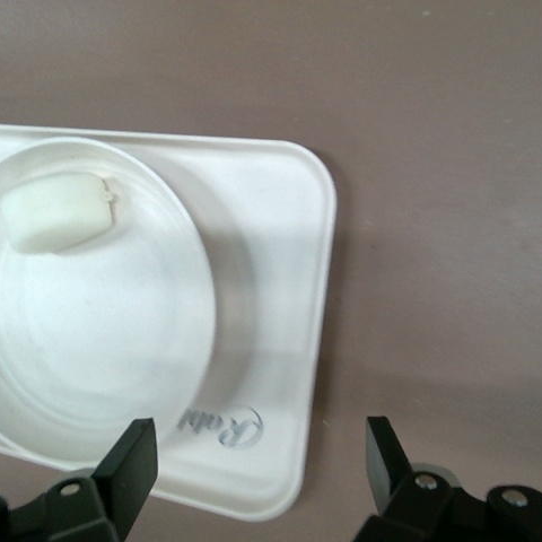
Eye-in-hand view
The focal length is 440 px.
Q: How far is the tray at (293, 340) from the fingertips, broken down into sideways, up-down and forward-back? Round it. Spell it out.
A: Right by one centimetre, up by one centimetre, forward by nine centimetres
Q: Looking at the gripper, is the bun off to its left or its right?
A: Left
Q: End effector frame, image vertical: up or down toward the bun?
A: Up
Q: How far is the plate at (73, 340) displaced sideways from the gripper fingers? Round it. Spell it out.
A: Left by thirteen centimetres
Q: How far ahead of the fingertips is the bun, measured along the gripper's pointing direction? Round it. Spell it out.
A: Nine centimetres
